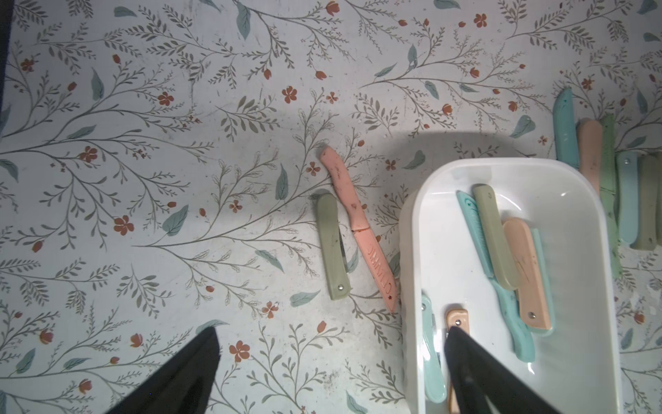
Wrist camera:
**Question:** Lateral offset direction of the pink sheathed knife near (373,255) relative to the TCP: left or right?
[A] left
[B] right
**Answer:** [B]

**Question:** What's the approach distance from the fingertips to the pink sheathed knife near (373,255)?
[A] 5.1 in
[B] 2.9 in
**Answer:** [A]

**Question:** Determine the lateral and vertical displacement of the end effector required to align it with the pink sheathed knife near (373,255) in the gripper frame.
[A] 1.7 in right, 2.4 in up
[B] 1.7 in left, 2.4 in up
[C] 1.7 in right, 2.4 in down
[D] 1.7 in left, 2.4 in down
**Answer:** [C]

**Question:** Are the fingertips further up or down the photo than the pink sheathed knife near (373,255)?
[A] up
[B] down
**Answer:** [B]

